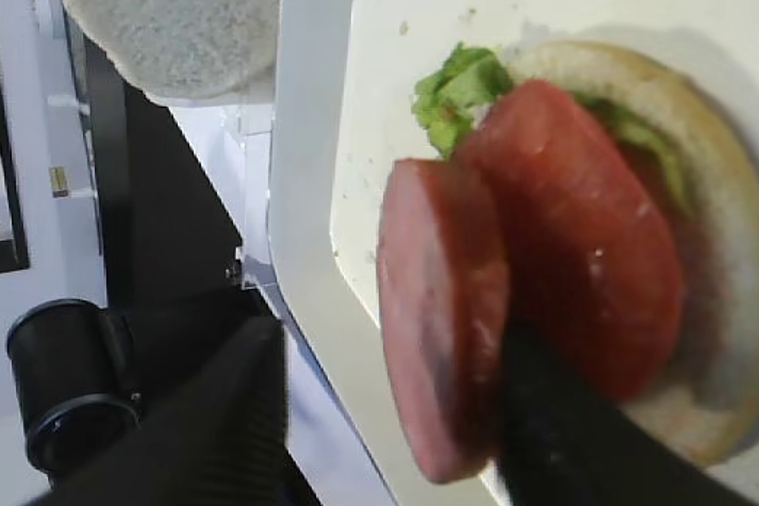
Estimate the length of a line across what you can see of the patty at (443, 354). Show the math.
Real size ≈ 5.4 cm
Endpoints: (443, 161), (443, 483)
Apparent size = 483 - 161 = 322 px
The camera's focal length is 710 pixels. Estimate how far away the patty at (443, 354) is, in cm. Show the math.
Depth = focal length × real size / apparent size = 710 × 5.4 / 322 = 11.9 cm
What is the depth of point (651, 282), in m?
0.116
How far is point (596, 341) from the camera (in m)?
0.124
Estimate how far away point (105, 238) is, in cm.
86.1
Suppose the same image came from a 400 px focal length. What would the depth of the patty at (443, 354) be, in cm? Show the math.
Depth = focal length × real size / apparent size = 400 × 5.4 / 322 = 6.7 cm
